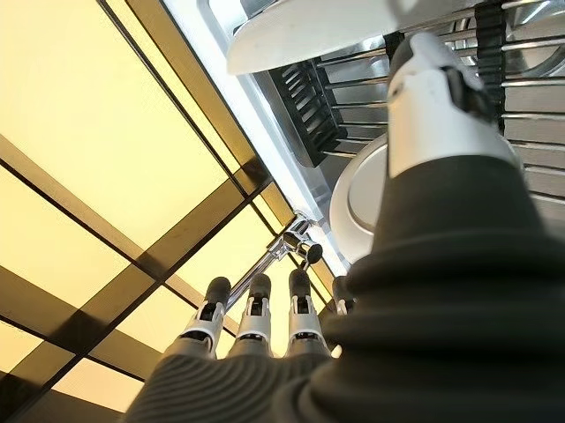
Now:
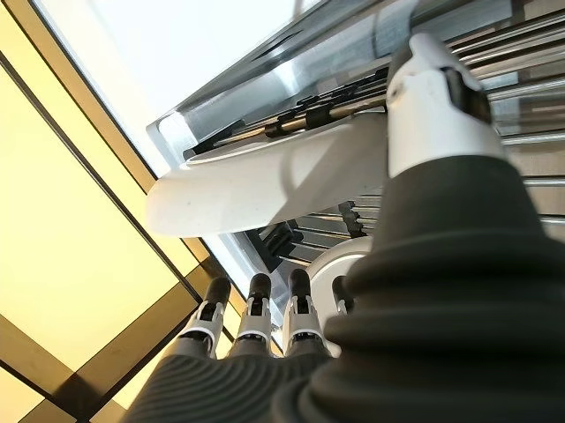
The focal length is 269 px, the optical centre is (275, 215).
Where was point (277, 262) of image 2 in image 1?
[322, 157]
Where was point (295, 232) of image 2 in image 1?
[340, 127]
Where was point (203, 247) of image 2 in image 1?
[247, 145]
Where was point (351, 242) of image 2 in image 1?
hidden
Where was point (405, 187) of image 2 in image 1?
on the gripper
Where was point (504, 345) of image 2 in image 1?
on the gripper
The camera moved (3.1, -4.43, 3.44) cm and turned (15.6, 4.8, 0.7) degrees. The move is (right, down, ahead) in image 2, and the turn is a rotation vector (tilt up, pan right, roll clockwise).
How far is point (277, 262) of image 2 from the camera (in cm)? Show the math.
In image 1: (322, 157)
Lens distortion: small
Without the rotation = (322, 157) rotated by (-15.6, -4.8, -0.7) degrees = (298, 231)
Parallax in y = 231 − 262 = -31 px
Pixels from centre = 231 − 215 = 16 px
Depth = (focal length × move down − pixels from centre × move ahead) / parallax = (269 × (-4.43) − 16 × 3.44) / (-31) = (-1191.67 − 55.04) / (-31) = -1246.71 / (-31) = 40.2 cm
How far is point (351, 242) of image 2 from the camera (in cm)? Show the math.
In image 1: hidden, so can't triangulate
Estimated depth ≈ 29.4 cm
